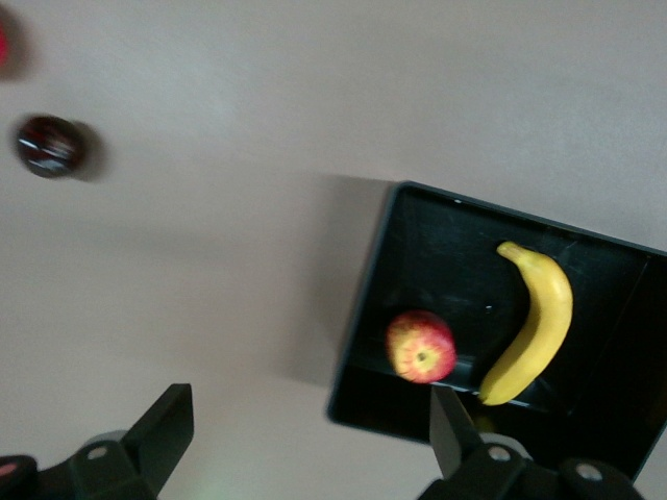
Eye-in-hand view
[request] How far away from the fingertips is the box at (443, 245)? Answer in a sentence.
[reply] From the end effector fingertips to the box at (443, 245) it is 31.4 cm.
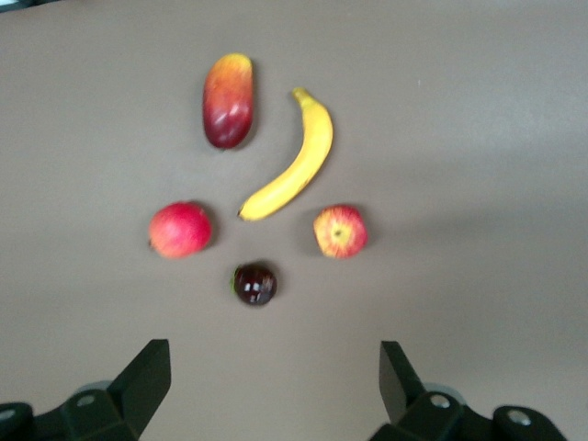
[request] How far away from the fingertips is the apple? Answer in a sentence.
[reply] From the end effector fingertips to the apple it is 29.3 cm.
